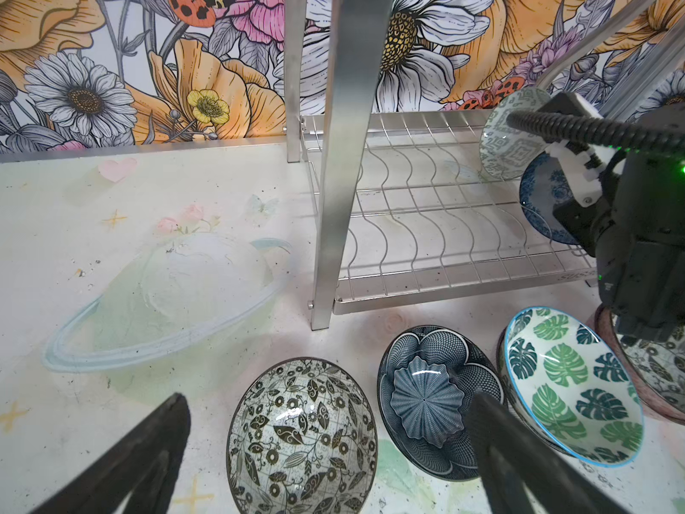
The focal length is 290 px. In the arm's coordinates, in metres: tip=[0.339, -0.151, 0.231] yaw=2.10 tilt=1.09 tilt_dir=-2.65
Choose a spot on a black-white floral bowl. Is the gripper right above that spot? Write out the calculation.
Black-white floral bowl: pixel (302, 440)
Going straight down, the gripper lands at: (310, 450)
Error right in the image ≈ -0.007 m
Error up in the image ≈ 0.008 m
Image right, in the arm's axes = (cos(yaw), sin(yaw)) = (cos(2.10), sin(2.10)) = (-0.505, 0.863)
Image up, in the arm's axes = (-sin(yaw), cos(yaw)) = (-0.863, -0.505)
Move = error right * image right + error up * image up = -0.007 * (-0.505, 0.863) + 0.008 * (-0.863, -0.505) = (-0.003, -0.010) m
Target = tip + move = (0.339, -0.151) + (-0.003, -0.010) = (0.336, -0.161) m
Length of the move = sqrt((-0.003)^2 + (-0.010)^2) = 0.010 m
Lined up (within 0.02 m)? 0.010 < 0.02, so yes
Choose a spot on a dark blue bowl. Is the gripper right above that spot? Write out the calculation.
Dark blue bowl: pixel (433, 400)
Going straight down, the gripper lands at: (310, 450)
Error right in the image ≈ 0.124 m
Error up in the image ≈ 0.039 m
Image right, in the arm's axes = (cos(yaw), sin(yaw)) = (cos(2.10), sin(2.10)) = (-0.505, 0.863)
Image up, in the arm's axes = (-sin(yaw), cos(yaw)) = (-0.863, -0.505)
Move = error right * image right + error up * image up = 0.124 * (-0.505, 0.863) + 0.039 * (-0.863, -0.505) = (-0.096, 0.087) m
Target = tip + move = (0.339, -0.151) + (-0.096, 0.087) = (0.243, -0.064) m
Length of the move = sqrt((-0.096)^2 + 0.087^2) = 0.130 m
Lined up (within 0.02 m)? 0.130 >= 0.02, so no
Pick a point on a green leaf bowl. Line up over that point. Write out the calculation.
Green leaf bowl: pixel (570, 378)
Going straight down, the gripper lands at: (310, 450)
Error right in the image ≈ 0.264 m
Error up in the image ≈ 0.054 m
Image right, in the arm's axes = (cos(yaw), sin(yaw)) = (cos(2.10), sin(2.10)) = (-0.505, 0.863)
Image up, in the arm's axes = (-sin(yaw), cos(yaw)) = (-0.863, -0.505)
Move = error right * image right + error up * image up = 0.264 * (-0.505, 0.863) + 0.054 * (-0.863, -0.505) = (-0.180, 0.201) m
Target = tip + move = (0.339, -0.151) + (-0.180, 0.201) = (0.159, 0.050) m
Length of the move = sqrt((-0.180)^2 + 0.201^2) = 0.270 m
Lined up to begin with (within 0.02 m)? 0.270 >= 0.02, so no
